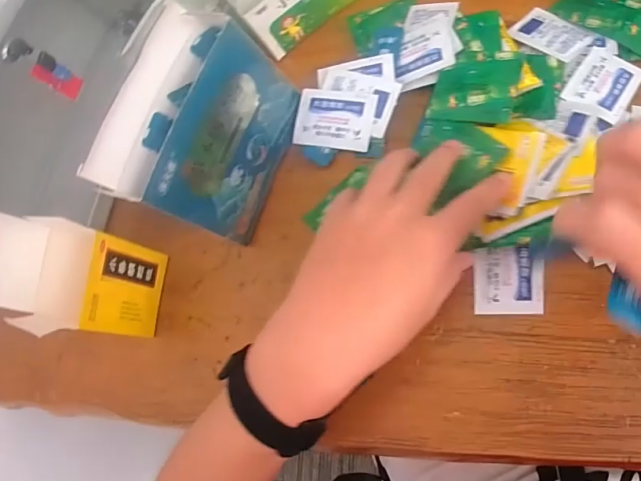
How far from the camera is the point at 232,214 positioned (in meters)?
0.386

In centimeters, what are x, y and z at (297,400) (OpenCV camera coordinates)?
(-1.5, 8.7, 25.6)

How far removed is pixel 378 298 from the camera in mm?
258

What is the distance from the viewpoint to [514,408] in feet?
0.988

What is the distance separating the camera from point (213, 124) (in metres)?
0.344

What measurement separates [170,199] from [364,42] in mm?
229

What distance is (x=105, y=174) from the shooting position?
1.009 feet

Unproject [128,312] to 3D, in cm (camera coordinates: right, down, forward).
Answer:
(-17.4, 5.6, 40.3)

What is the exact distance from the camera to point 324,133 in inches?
15.85

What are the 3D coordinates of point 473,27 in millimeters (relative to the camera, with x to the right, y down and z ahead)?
(117, -186, 368)

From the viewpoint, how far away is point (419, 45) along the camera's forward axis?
38.2cm

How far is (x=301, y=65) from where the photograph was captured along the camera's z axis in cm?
46.0

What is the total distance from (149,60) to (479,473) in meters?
0.507

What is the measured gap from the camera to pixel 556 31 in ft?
1.180

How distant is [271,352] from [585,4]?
38.8 centimetres

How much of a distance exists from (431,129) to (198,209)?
7.33 inches
